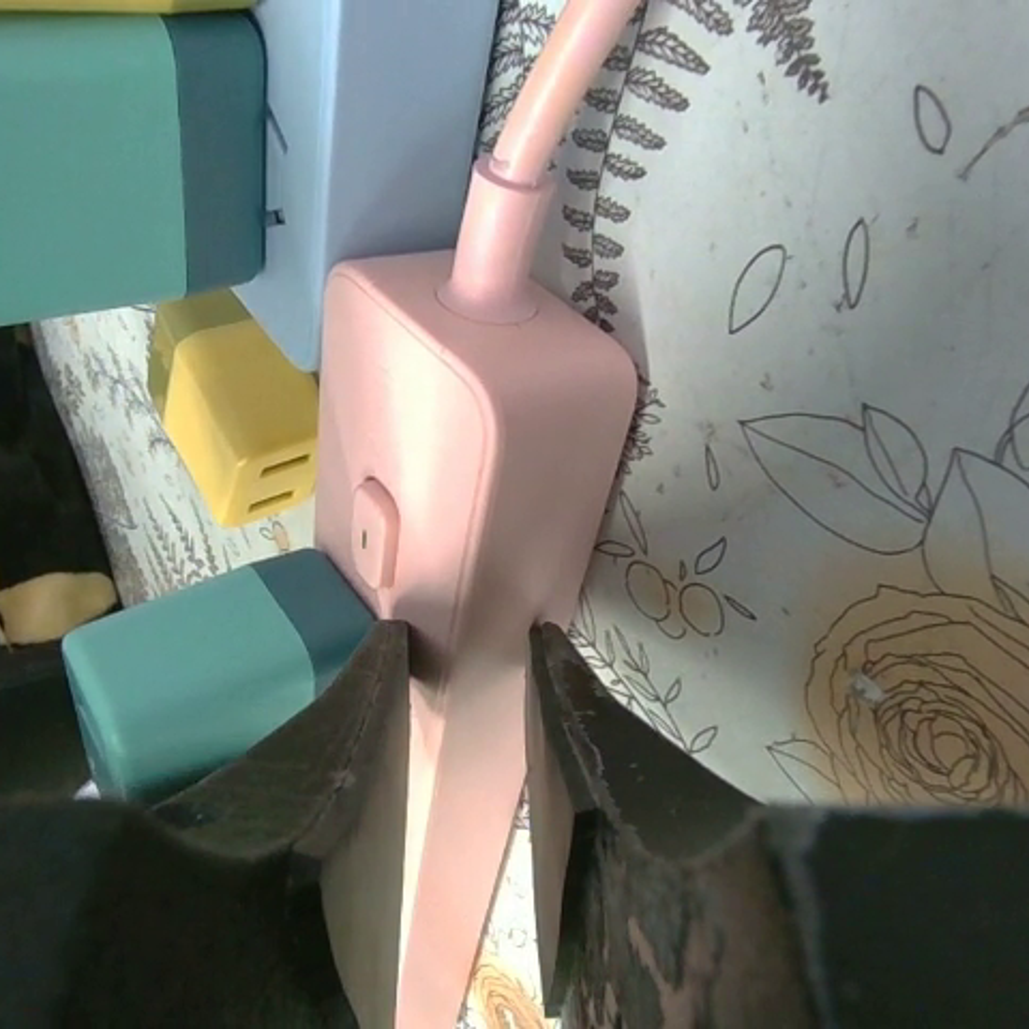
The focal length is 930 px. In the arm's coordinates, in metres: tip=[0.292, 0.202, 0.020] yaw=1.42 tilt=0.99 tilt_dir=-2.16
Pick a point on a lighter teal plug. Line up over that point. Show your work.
Lighter teal plug: pixel (200, 665)
Going straight down, the gripper lands at: (563, 599)
Gap right in the image ≈ -0.017 m
Gap up in the image ≈ 0.003 m
Image right, in the arm's axes = (cos(yaw), sin(yaw)) = (cos(1.42), sin(1.42)) = (0.150, 0.989)
Image up, in the arm's axes = (-sin(yaw), cos(yaw)) = (-0.989, 0.150)
Move = gap right × image right + gap up × image up = -0.017 × (0.150, 0.989) + 0.003 × (-0.989, 0.150) = (-0.006, -0.016) m
New position = tip + move = (0.292, 0.202) + (-0.006, -0.016) = (0.286, 0.186) m
Distance to move = √((-0.006)² + (-0.016)²) = 0.017 m
Lined up before the move (within 0.02 m)? 0.017 < 0.02, so yes
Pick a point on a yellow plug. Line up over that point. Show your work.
Yellow plug: pixel (239, 391)
Going straight down, the gripper lands at: (563, 599)
Gap right in the image ≈ -0.085 m
Gap up in the image ≈ 0.016 m
Image right, in the arm's axes = (cos(yaw), sin(yaw)) = (cos(1.42), sin(1.42)) = (0.150, 0.989)
Image up, in the arm's axes = (-sin(yaw), cos(yaw)) = (-0.989, 0.150)
Move = gap right × image right + gap up × image up = -0.085 × (0.150, 0.989) + 0.016 × (-0.989, 0.150) = (-0.029, -0.082) m
New position = tip + move = (0.292, 0.202) + (-0.029, -0.082) = (0.263, 0.120) m
Distance to move = √((-0.029)² + (-0.082)²) = 0.087 m
Lined up before the move (within 0.02 m)? 0.087 ≥ 0.02, so no
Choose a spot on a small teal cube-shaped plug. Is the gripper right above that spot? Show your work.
Small teal cube-shaped plug: pixel (73, 118)
Going straight down, the gripper lands at: (563, 599)
Gap right in the image ≈ -0.033 m
Gap up in the image ≈ 0.077 m
Image right, in the arm's axes = (cos(yaw), sin(yaw)) = (cos(1.42), sin(1.42)) = (0.150, 0.989)
Image up, in the arm's axes = (-sin(yaw), cos(yaw)) = (-0.989, 0.150)
Move = gap right × image right + gap up × image up = -0.033 × (0.150, 0.989) + 0.077 × (-0.989, 0.150) = (-0.081, -0.021) m
New position = tip + move = (0.292, 0.202) + (-0.081, -0.021) = (0.211, 0.181) m
Distance to move = √((-0.081)² + (-0.021)²) = 0.084 m
Lined up (within 0.02 m)? 0.084 ≥ 0.02, so no
